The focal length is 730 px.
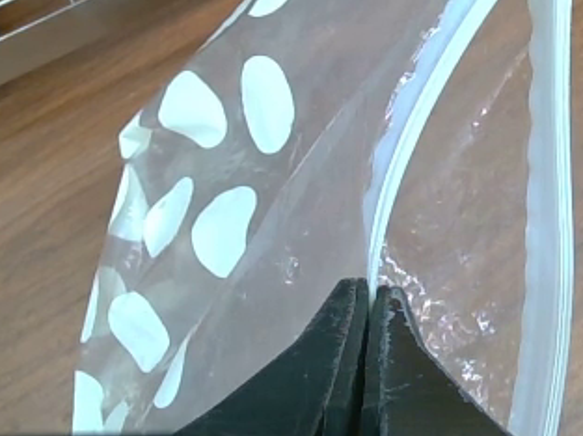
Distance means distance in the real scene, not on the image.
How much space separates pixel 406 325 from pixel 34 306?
0.959ft

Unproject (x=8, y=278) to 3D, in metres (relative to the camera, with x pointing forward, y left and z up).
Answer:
(0.380, 0.135, -0.029)

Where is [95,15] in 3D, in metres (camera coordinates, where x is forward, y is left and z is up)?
(0.333, 0.085, 0.089)

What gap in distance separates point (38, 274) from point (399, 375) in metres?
0.312

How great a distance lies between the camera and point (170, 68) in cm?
39.1

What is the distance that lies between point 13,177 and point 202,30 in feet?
0.394

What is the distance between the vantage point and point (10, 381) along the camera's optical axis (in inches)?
14.56

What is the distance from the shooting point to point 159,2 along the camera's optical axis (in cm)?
34.6

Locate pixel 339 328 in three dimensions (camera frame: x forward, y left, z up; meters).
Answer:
(0.117, -0.008, -0.018)

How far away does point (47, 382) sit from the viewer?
0.367m

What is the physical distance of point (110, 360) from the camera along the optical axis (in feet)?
1.149

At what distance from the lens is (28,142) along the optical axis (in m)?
0.392

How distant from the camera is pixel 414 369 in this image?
0.100m

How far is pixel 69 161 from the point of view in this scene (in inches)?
15.27

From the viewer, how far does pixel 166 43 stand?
0.394 metres
